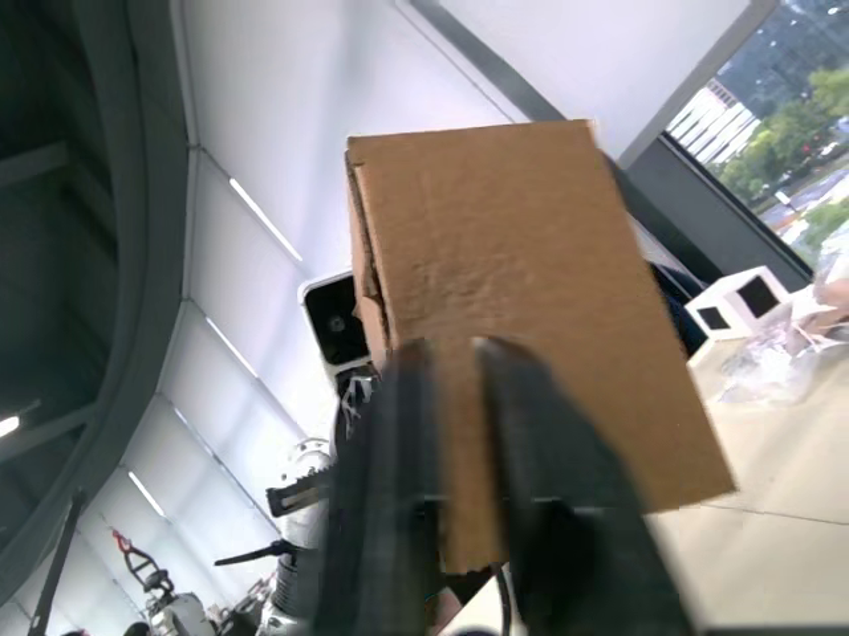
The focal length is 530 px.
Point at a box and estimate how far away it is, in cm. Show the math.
Position in the image: (740, 301)
Endpoints: (704, 330), (773, 277)
Apparent span = √((773 − 704)² + (330 − 277)²) = 87 px
Real span ≈ 11.0 cm
Distance from the camera = focal length × real span ÷ apparent span = 530 × 11.0 ÷ 87 = 67.0 cm
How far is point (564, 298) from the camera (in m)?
0.118
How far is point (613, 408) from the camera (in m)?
0.112
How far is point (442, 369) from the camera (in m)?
0.106
